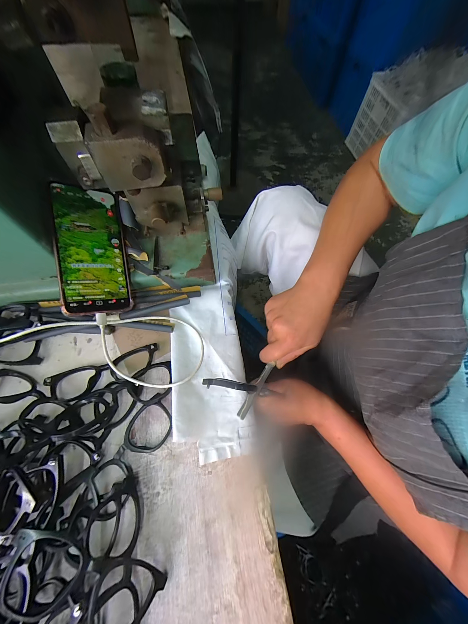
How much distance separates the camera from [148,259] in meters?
0.323

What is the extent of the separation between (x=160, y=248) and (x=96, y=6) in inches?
8.50

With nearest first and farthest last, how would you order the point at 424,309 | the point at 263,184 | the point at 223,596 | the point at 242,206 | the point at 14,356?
the point at 424,309 → the point at 223,596 → the point at 14,356 → the point at 242,206 → the point at 263,184

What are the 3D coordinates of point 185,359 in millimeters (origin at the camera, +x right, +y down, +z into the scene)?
(-66, 65, 298)

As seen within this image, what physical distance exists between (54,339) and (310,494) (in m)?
0.496

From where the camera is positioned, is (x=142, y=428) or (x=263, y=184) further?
(x=263, y=184)

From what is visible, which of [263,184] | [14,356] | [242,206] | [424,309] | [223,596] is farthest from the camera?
[263,184]

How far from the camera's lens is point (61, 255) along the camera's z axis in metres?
0.259

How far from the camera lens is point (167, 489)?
24.6 centimetres

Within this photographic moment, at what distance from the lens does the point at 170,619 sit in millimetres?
207

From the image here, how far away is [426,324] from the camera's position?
17.8 centimetres

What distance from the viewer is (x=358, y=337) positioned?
25.8cm

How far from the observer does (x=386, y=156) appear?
24.3 centimetres

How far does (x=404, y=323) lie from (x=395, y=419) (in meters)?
0.082

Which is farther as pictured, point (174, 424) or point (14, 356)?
point (14, 356)

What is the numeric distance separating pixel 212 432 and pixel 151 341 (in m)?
0.150

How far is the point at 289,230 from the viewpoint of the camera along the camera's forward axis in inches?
14.33

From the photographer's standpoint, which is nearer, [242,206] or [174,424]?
[174,424]

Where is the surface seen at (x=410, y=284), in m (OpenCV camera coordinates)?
(0.157, -0.024, 0.192)

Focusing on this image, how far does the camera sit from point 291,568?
61.0 centimetres

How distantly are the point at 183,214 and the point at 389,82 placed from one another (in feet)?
6.553

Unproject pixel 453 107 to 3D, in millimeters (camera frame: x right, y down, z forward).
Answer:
(186, -174, 184)

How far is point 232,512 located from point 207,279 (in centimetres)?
29.1
